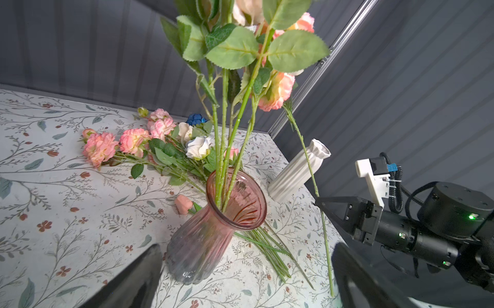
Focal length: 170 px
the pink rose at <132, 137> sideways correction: 27 centimetres left.
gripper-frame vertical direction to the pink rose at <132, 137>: Down.
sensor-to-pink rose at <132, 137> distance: 41 centimetres.
